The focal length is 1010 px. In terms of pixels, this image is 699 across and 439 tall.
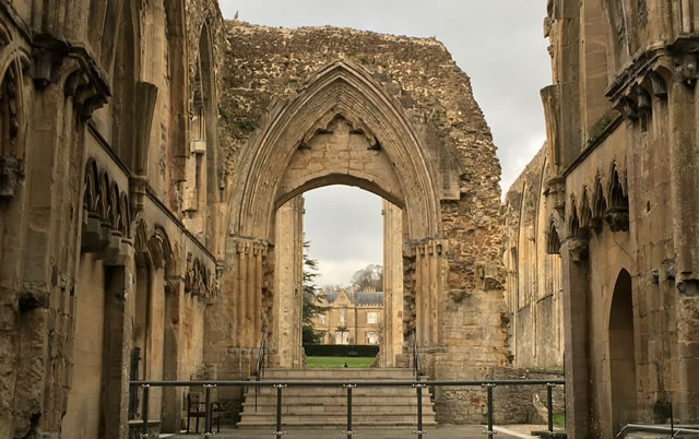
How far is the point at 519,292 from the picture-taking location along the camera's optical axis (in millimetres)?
44312

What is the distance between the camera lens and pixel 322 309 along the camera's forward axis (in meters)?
48.6

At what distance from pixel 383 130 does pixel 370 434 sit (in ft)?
36.5

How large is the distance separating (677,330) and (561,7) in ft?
19.2

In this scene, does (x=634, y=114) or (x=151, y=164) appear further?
(x=151, y=164)

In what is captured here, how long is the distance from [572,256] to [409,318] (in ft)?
32.9

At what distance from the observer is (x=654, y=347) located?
7883mm

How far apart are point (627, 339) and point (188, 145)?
784 cm

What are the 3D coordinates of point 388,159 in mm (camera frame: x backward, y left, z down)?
(-21203, -814, -1250)

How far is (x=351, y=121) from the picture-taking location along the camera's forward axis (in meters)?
21.1

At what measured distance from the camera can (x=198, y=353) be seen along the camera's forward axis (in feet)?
61.9

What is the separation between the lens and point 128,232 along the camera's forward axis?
11.7 meters

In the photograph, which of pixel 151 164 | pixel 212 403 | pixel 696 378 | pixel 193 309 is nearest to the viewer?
pixel 696 378

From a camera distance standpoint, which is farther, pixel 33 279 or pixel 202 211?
pixel 202 211

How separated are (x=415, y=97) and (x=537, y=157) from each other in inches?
652

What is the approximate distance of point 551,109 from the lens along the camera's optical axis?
478 inches

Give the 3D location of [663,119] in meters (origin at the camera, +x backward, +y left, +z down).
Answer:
(-7.79, -2.42, -0.77)

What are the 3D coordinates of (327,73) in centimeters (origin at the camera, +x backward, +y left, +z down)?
(-2094, 46, -302)

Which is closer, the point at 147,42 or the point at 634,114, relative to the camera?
the point at 634,114

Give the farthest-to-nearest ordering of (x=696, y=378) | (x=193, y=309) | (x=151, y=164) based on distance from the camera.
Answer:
(x=193, y=309)
(x=151, y=164)
(x=696, y=378)

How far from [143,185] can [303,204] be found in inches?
886

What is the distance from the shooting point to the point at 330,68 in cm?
2094

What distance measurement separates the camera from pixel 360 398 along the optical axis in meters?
13.3
